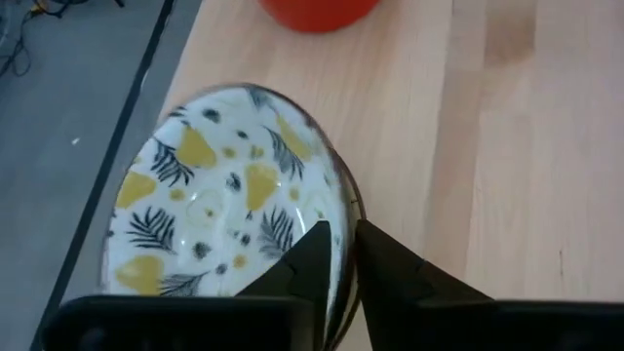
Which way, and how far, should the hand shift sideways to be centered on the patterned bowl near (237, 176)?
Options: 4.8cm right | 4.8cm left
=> 4.8cm left
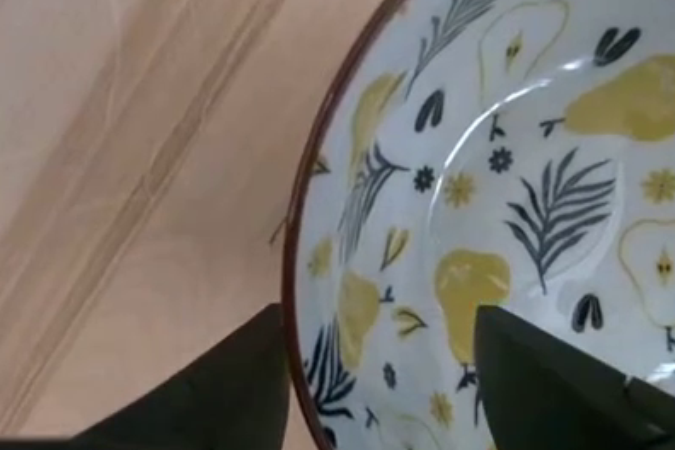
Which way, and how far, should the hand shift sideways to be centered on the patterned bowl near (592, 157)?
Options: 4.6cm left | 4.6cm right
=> 4.6cm right
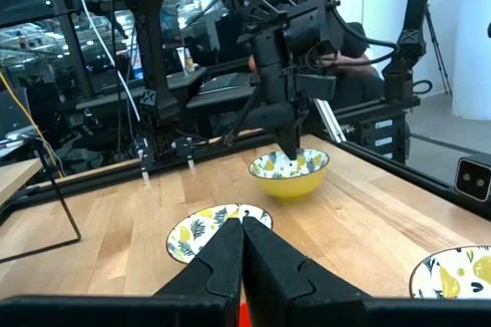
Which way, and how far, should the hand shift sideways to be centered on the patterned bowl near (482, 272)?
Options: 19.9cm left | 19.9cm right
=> 19.9cm right
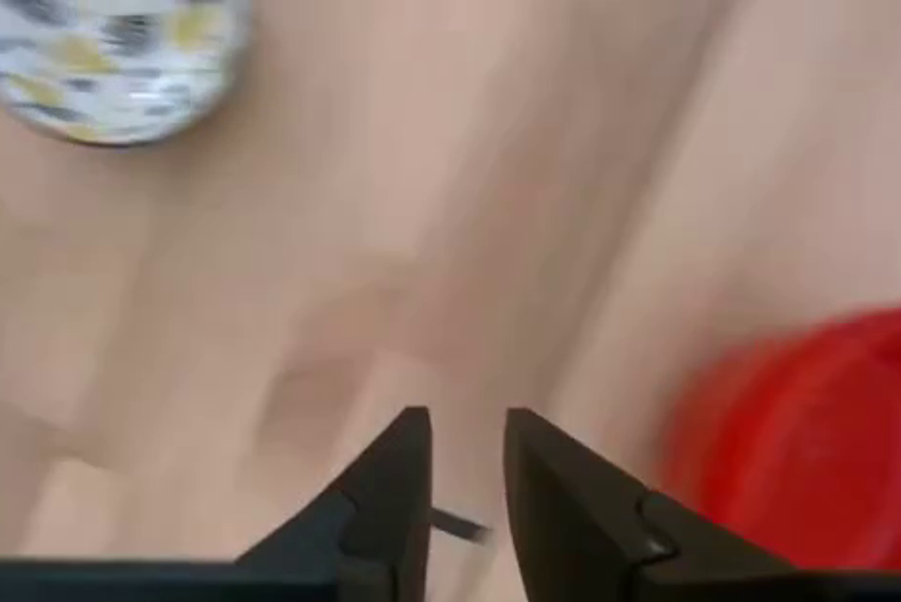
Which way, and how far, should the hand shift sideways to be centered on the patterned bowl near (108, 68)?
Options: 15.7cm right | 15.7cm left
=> 15.7cm left
